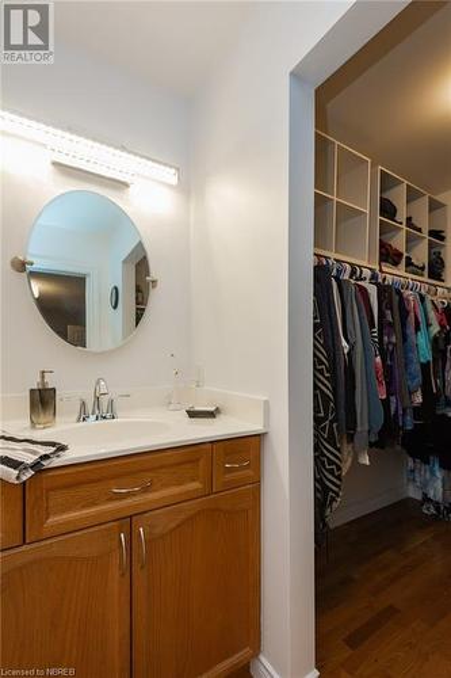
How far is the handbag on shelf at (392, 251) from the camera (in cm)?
212.3
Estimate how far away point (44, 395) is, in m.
1.216
